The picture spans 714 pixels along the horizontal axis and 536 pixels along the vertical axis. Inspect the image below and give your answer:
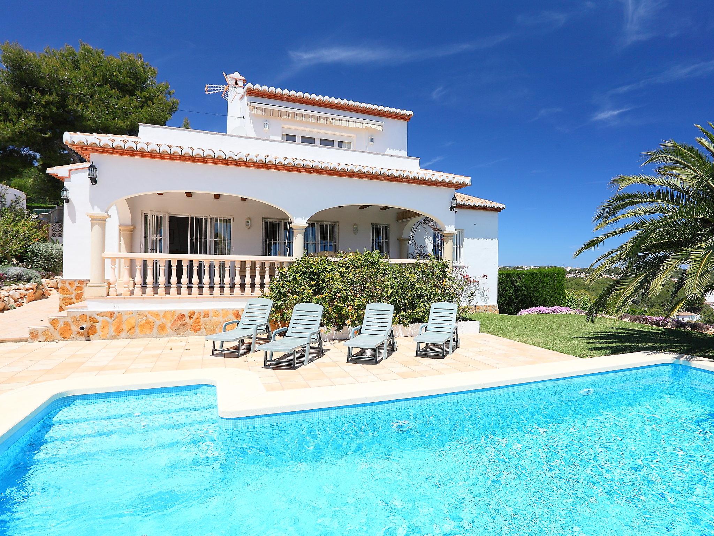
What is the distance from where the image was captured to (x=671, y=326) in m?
15.1

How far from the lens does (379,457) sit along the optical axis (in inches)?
195

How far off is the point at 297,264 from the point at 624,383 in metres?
8.60

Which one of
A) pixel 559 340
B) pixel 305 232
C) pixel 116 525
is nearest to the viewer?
pixel 116 525

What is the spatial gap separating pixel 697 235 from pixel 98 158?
51.6 ft

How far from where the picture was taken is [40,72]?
78.4 ft

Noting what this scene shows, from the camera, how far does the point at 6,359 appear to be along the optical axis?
7.93 m

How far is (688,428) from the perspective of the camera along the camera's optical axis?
19.3 feet

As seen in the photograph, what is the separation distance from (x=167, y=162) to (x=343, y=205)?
219 inches

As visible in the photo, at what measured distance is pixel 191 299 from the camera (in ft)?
35.2

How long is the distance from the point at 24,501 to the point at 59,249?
19.2m

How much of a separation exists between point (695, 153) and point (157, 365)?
13.6m

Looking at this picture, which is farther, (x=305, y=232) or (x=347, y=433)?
(x=305, y=232)

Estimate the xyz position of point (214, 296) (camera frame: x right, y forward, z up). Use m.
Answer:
(-4.29, 10.91, -0.86)

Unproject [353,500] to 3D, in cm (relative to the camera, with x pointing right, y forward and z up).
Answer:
(-4, 416, -267)

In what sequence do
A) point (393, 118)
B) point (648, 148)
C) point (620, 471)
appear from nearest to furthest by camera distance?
point (620, 471)
point (648, 148)
point (393, 118)

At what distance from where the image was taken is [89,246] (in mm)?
13602

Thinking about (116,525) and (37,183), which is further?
(37,183)

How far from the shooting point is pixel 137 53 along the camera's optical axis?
27969mm

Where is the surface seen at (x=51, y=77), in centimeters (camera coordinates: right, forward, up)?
(-2033, 2408, 1262)

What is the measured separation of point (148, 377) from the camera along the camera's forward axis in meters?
6.84

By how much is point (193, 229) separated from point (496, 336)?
12.3m

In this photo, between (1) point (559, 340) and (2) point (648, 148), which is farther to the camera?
(1) point (559, 340)
